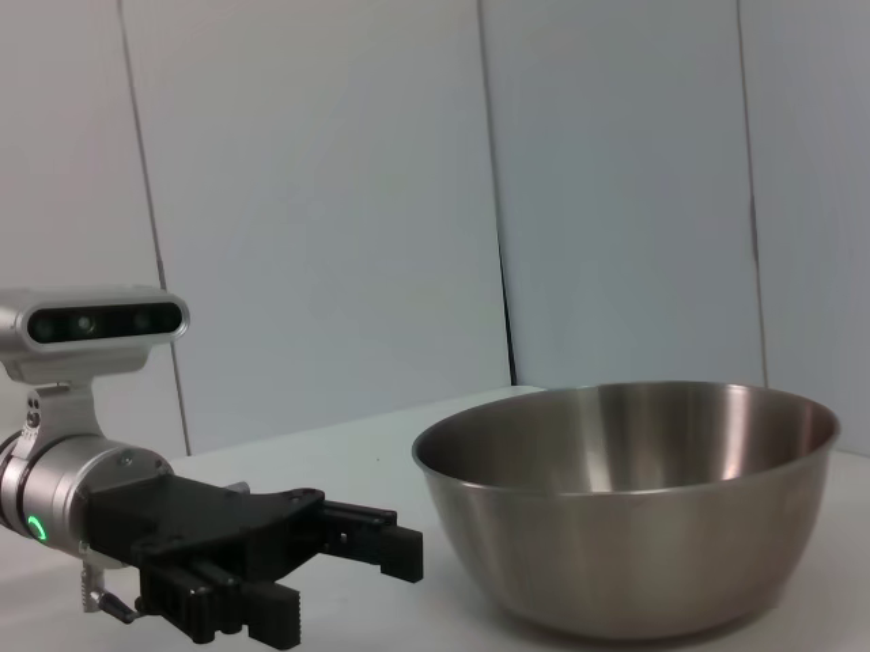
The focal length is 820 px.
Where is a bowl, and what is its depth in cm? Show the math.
Location: (624, 523)
Opposite edges: (440, 519), (819, 504)
Size in pixels = √((819 - 440)² + (519 - 504)²) = 379 px
Physical size ≈ 18.0 cm
Depth = focal length × physical size / size in pixels = 820 × 18.0 / 379 = 38.9 cm
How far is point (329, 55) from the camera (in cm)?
92.4
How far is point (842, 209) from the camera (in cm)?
62.4
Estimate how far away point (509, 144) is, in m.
1.007
